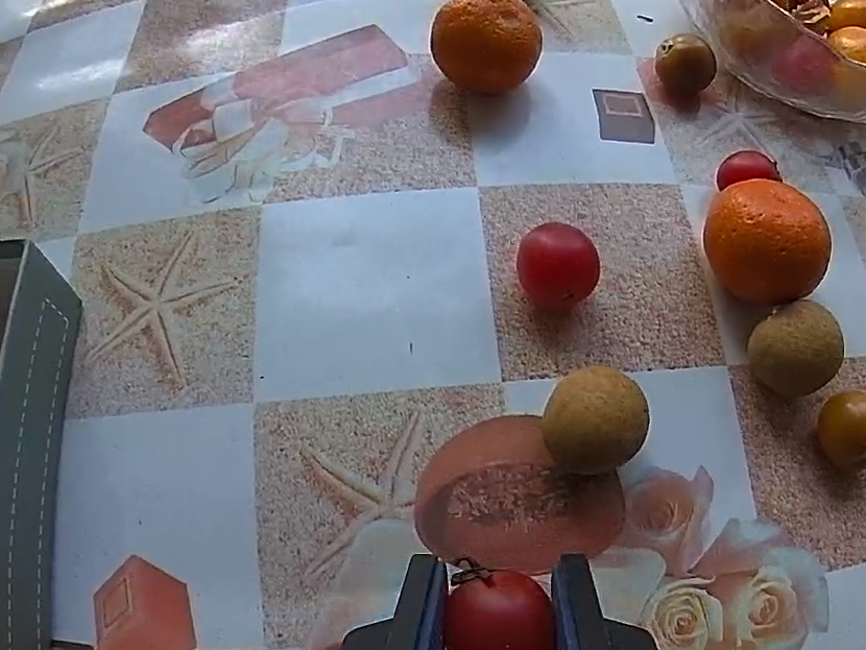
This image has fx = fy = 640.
In the frame, the red tomato at pixel (554, 258) relative to the brownish fruit at pixel (856, 423) is on the left.
For the red tomato at pixel (554, 258) versus the brownish fruit at pixel (856, 423) in the camera frame, the vertical direction is up.
